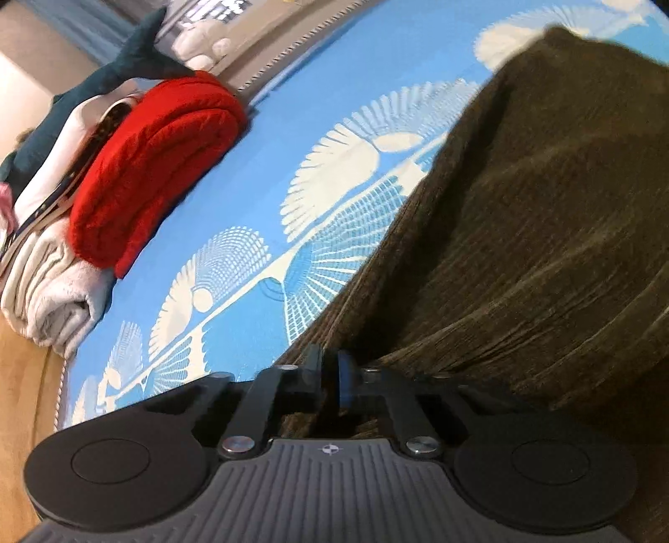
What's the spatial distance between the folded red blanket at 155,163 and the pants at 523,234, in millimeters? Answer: 709 mm.
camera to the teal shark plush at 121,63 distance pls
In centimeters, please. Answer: 53.1 cm.
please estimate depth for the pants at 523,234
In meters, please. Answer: 0.142 m.
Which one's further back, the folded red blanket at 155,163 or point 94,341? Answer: Point 94,341.
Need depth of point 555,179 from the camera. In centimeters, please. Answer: 14.1 cm.
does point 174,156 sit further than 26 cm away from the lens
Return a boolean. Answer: True
